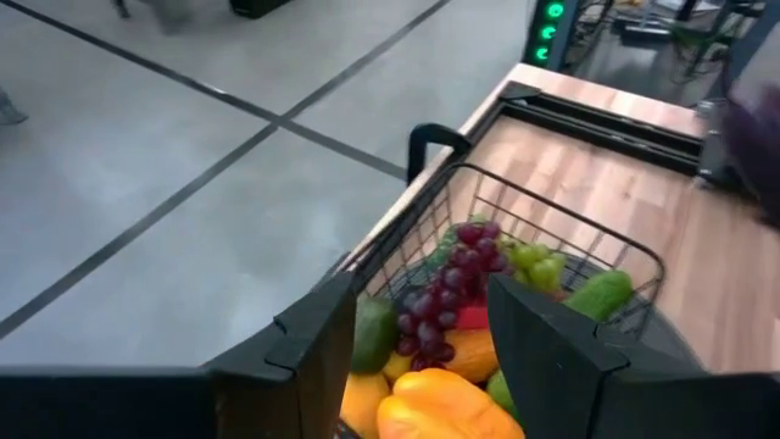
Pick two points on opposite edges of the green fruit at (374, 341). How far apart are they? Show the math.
Real size ≈ 6.7 cm
Opposite edges: (371, 373), (380, 297)
Size in pixels = √((380 - 371)² + (373 - 297)²) = 77 px
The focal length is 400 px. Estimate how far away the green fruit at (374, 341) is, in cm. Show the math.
Distance from the camera = focal length × real size / size in pixels = 400 × 6.7 / 77 = 34.8 cm
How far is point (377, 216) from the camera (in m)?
1.662
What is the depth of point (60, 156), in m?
1.959
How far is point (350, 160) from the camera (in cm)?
190.2
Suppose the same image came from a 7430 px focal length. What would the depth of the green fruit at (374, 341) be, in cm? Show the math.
Distance from the camera = focal length × real size / size in pixels = 7430 × 6.7 / 77 = 646.5 cm
